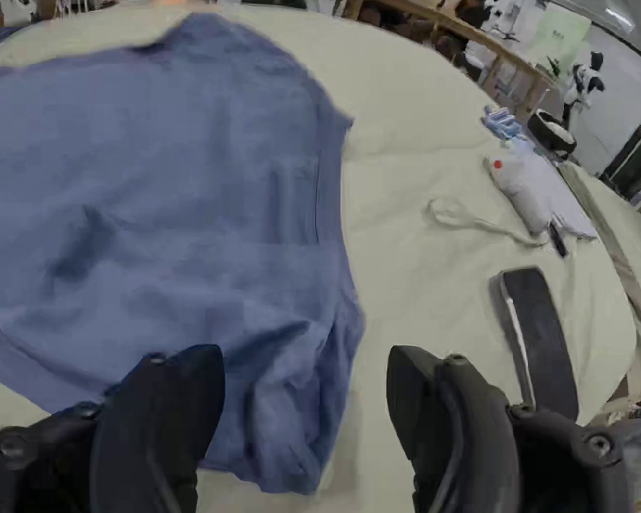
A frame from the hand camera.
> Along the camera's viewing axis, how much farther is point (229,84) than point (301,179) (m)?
About 0.057 m.
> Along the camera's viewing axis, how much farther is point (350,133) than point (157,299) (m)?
About 0.134 m.
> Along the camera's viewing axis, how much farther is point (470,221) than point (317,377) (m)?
About 0.106 m.
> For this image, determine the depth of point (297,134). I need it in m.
About 0.234 m.
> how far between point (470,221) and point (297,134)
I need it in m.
About 0.186 m.
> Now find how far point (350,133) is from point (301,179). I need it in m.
About 0.103 m.
